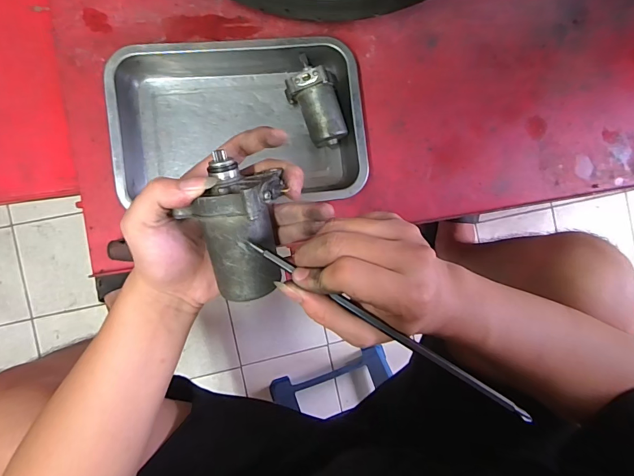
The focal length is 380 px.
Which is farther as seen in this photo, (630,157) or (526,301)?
(630,157)

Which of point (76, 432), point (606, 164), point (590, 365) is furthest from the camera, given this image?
point (606, 164)

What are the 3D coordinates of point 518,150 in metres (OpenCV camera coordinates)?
(0.294, -0.128, 0.554)

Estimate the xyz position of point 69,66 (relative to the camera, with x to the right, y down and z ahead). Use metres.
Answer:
(-0.321, -0.223, 0.492)

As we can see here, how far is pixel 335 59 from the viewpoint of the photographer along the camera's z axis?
511 millimetres

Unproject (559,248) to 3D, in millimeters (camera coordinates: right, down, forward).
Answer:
(255, 11, 400)

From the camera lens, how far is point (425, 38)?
0.54 m

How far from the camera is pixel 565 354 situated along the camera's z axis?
29.6cm

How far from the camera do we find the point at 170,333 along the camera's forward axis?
29.5cm

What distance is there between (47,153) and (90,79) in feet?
0.36

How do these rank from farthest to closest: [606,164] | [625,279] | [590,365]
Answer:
[606,164] → [625,279] → [590,365]

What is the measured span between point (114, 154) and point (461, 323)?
0.42m

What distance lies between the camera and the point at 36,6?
0.49 meters

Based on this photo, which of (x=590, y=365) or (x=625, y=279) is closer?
(x=590, y=365)

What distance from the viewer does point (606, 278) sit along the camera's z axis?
360 mm

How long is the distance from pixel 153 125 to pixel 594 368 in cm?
53.6

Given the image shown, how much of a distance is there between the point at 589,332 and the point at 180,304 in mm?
327

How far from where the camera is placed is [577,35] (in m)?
0.56

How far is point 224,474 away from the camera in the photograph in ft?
1.40

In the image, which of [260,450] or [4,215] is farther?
[4,215]

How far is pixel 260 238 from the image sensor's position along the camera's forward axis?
0.875 ft

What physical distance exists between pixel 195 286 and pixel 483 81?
0.50 m

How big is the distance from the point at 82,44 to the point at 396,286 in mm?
531
